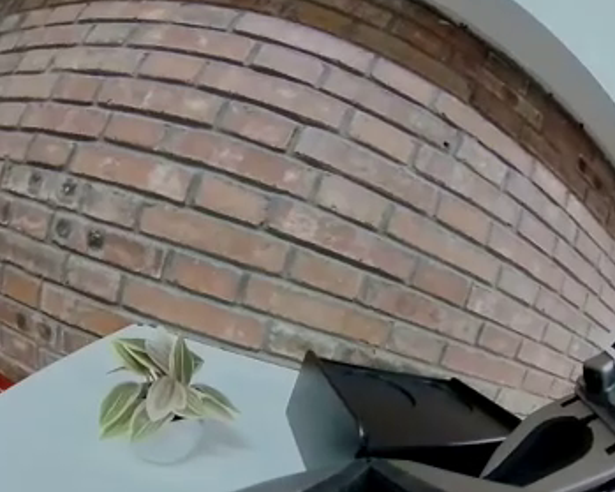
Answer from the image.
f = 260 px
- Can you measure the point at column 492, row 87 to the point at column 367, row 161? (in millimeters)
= 316
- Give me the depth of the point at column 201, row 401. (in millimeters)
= 151
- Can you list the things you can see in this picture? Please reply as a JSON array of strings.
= ["brick wall", "potted plant", "white surface", "black gripper parts"]
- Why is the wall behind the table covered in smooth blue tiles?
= The wall isn't blue tile; it is made of reddish-brown bricks.
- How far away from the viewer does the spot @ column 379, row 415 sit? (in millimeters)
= 179
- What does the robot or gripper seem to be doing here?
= It seems to be reaching toward a white surface with a small potted plant on it, though the exact task isn't clear.
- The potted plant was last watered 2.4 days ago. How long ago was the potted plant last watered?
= 2.4 days ago
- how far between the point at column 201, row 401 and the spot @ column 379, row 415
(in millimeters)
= 137
